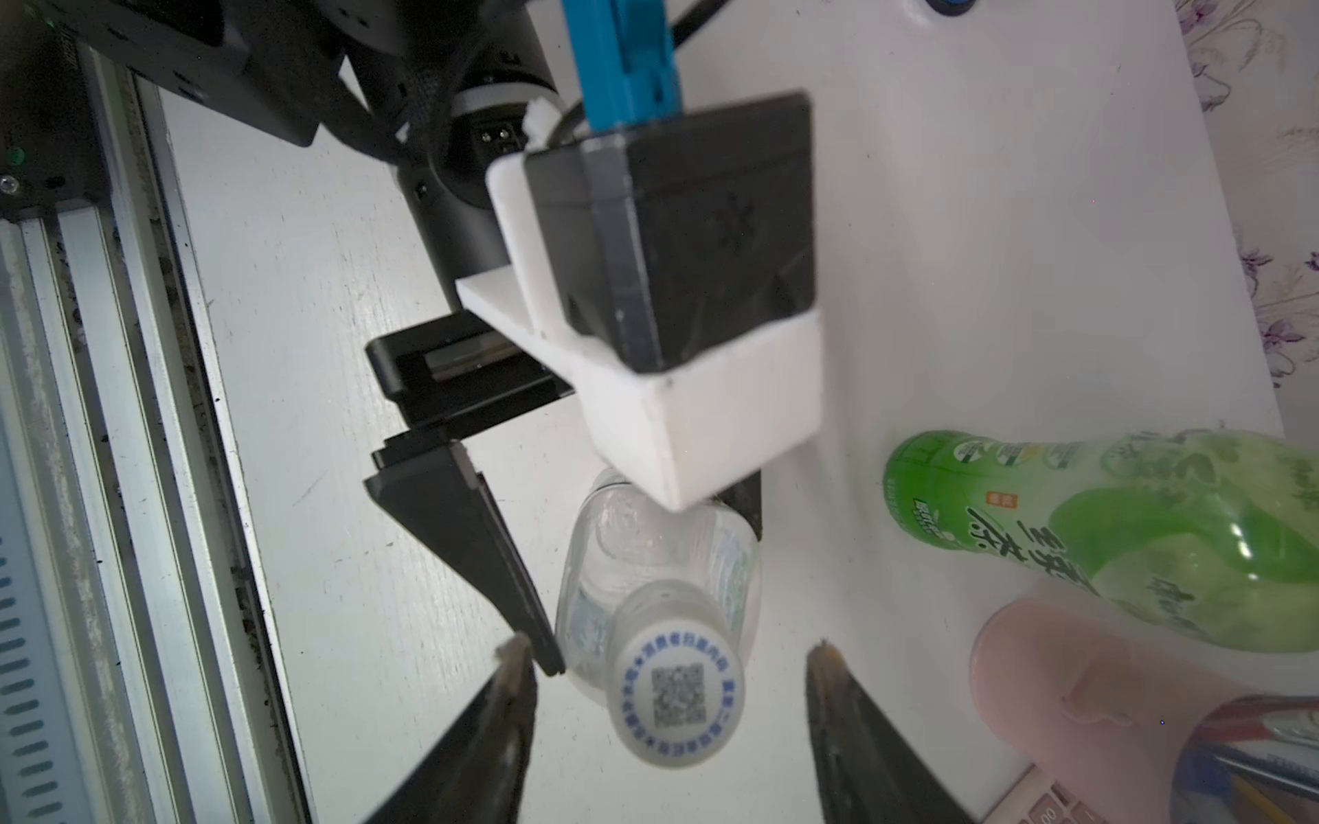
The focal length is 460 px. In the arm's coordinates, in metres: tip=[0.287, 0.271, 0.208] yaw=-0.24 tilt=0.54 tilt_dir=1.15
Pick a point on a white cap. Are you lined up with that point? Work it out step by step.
White cap: pixel (674, 693)
Spot straight below the gripper: (667, 673)
Error right in the picture: about 0.002 m
Error up in the picture: about -0.004 m
Picture right, in the arm's axes = (cos(yaw), sin(yaw)) = (cos(-0.24), sin(-0.24)) = (0.971, -0.238)
Picture up, in the arm's axes = (-sin(yaw), cos(yaw)) = (0.238, 0.971)
Move = error right * picture right + error up * picture up = 0.002 * (0.971, -0.238) + (-0.004) * (0.238, 0.971) = (0.001, -0.004) m
Target = tip + move = (0.287, 0.271) + (0.001, -0.004) = (0.288, 0.267) m
Distance to move = sqrt(0.001^2 + (-0.004)^2) = 0.004 m
Lined up (within 0.02 m)? 0.004 < 0.02, so yes
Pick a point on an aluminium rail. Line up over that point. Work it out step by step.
Aluminium rail: pixel (143, 499)
Spot straight below the gripper: (667, 673)
Error right in the picture: about -0.287 m
Error up in the picture: about 0.011 m
Picture right, in the arm's axes = (cos(yaw), sin(yaw)) = (cos(-0.24), sin(-0.24)) = (0.971, -0.238)
Picture up, in the arm's axes = (-sin(yaw), cos(yaw)) = (0.238, 0.971)
Move = error right * picture right + error up * picture up = -0.287 * (0.971, -0.238) + 0.011 * (0.238, 0.971) = (-0.276, 0.079) m
Target = tip + move = (0.287, 0.271) + (-0.276, 0.079) = (0.011, 0.350) m
Distance to move = sqrt((-0.276)^2 + 0.079^2) = 0.287 m
Lined up already (within 0.02 m)? 0.287 >= 0.02, so no
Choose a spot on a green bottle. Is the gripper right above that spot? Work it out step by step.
Green bottle: pixel (1113, 528)
Spot straight below the gripper: (667, 673)
Error right in the picture: about 0.165 m
Error up in the picture: about 0.017 m
Picture right, in the arm's axes = (cos(yaw), sin(yaw)) = (cos(-0.24), sin(-0.24)) = (0.971, -0.238)
Picture up, in the arm's axes = (-sin(yaw), cos(yaw)) = (0.238, 0.971)
Move = error right * picture right + error up * picture up = 0.165 * (0.971, -0.238) + 0.017 * (0.238, 0.971) = (0.164, -0.023) m
Target = tip + move = (0.287, 0.271) + (0.164, -0.023) = (0.451, 0.248) m
Distance to move = sqrt(0.164^2 + (-0.023)^2) = 0.166 m
Lined up (within 0.02 m)? 0.166 >= 0.02, so no
